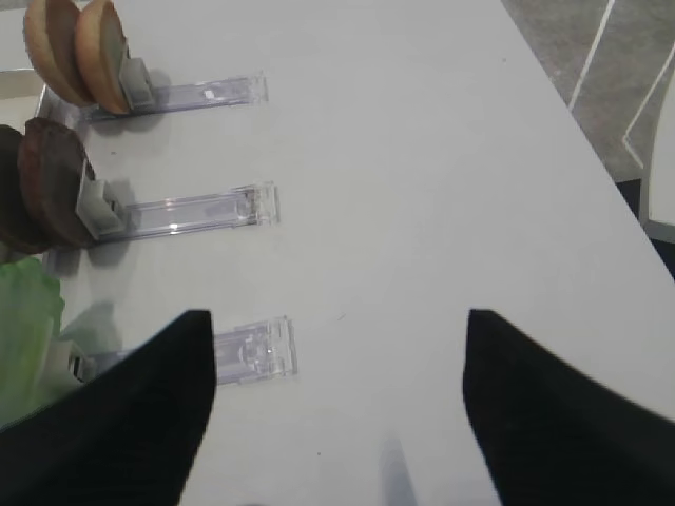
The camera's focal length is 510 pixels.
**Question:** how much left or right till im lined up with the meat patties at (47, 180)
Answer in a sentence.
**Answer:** For the fingers to line up with the meat patties at (47, 180), the hand should shift 0.183 meters left.

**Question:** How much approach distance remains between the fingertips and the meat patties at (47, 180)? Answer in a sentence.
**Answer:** The remaining forward travel before the fingers are even with the meat patties at (47, 180) is 0.215 meters.

